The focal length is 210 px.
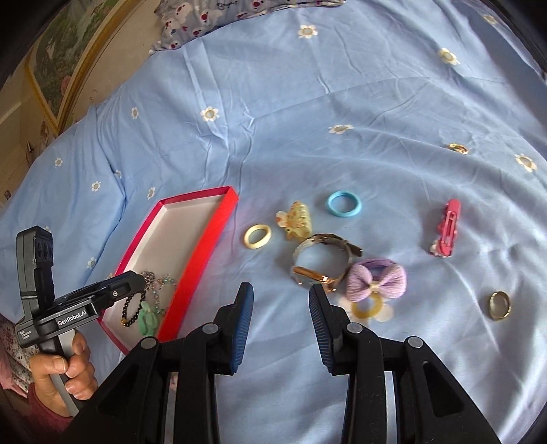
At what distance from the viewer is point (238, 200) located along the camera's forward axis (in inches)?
13.50

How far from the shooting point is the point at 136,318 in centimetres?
25.0

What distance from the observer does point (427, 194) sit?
175 mm

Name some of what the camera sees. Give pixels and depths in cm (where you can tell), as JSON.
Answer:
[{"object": "yellow ring-shaped band", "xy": [257, 237]}, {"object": "blue flowered bedsheet", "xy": [308, 102], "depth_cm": 38.8}, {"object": "pink hair clip", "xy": [448, 227], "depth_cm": 14.3}, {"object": "lilac bow hair tie", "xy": [376, 280]}, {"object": "small gold ring", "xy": [500, 305]}, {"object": "gold-cased wristwatch", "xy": [320, 265], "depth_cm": 19.4}]

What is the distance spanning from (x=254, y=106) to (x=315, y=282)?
439 mm

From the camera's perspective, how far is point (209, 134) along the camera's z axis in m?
0.472

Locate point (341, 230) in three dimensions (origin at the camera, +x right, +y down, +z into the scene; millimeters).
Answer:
(65, -4, 208)

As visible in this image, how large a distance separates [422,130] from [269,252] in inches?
11.68

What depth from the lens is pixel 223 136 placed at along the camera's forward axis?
1.530ft

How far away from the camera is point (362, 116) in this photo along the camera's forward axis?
12.65 inches

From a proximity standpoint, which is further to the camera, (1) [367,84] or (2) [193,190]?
(2) [193,190]

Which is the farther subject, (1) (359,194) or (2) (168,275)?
(2) (168,275)

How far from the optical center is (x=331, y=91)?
36.0cm

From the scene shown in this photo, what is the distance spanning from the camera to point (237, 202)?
1.119 ft

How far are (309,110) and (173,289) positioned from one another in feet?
1.377

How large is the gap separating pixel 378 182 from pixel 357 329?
191 mm

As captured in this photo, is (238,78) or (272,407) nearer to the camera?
(272,407)

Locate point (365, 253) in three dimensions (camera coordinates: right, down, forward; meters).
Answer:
(0.080, 0.017, 0.179)
